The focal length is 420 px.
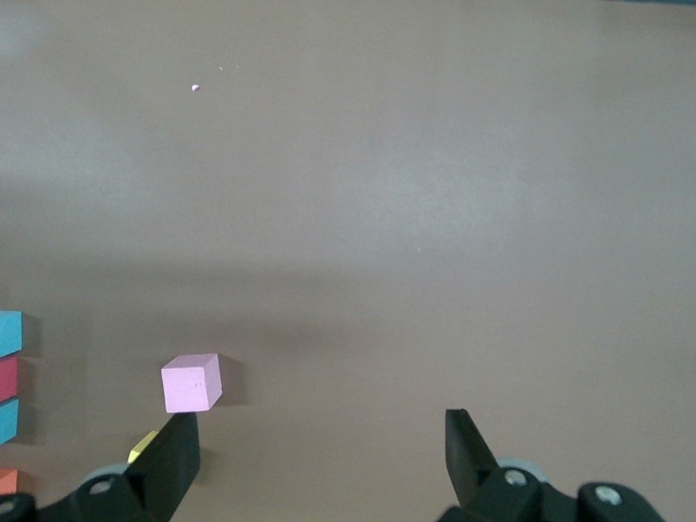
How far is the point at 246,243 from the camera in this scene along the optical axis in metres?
0.61

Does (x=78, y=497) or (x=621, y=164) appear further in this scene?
(x=621, y=164)

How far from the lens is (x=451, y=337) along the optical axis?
24.21 inches

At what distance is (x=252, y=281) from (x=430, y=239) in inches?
10.41

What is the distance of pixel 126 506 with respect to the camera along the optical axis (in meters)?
0.10

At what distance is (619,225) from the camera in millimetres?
595

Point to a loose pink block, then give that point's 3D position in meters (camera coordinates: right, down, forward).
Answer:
(191,383), at (-0.215, 0.164, 0.568)

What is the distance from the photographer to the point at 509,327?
611 millimetres

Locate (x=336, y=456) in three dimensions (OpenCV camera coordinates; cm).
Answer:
(-2.1, 29.2, 63.3)

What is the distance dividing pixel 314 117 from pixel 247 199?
0.15 metres

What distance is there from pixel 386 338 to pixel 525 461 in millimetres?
281

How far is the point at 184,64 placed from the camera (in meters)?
0.59

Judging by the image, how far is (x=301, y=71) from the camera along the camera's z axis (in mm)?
592

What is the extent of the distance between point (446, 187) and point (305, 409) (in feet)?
1.27

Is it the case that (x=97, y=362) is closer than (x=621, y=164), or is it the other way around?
(x=621, y=164)

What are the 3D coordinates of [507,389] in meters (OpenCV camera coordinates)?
(0.231, 0.188, 0.618)

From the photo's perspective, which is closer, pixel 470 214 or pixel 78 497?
pixel 78 497

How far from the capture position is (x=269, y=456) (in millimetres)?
637
